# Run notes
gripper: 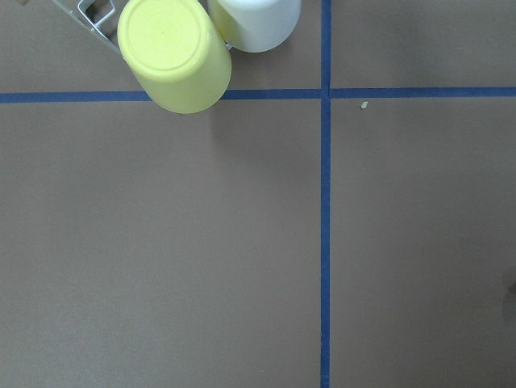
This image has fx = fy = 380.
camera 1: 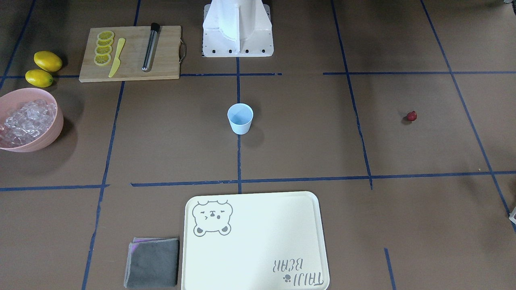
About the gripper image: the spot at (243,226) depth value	0.39m
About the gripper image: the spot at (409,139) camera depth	0.38m
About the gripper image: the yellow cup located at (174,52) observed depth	0.22m
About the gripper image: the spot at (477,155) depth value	0.39m
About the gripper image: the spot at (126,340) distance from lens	0.40m
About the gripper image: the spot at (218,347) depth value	0.40m
